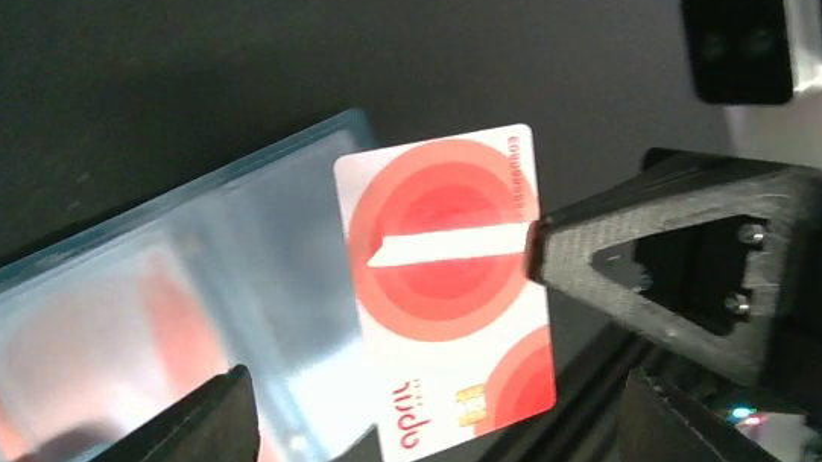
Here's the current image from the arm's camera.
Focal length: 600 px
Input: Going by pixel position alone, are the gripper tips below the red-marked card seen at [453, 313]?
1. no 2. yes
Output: 2
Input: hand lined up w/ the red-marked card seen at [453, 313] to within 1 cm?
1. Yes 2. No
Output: 2
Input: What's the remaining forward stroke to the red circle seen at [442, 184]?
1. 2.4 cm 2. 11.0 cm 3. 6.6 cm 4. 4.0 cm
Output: 3
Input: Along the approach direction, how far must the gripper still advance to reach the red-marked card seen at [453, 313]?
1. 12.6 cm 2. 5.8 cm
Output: 2
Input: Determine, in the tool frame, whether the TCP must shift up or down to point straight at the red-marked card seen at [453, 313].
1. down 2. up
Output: 1
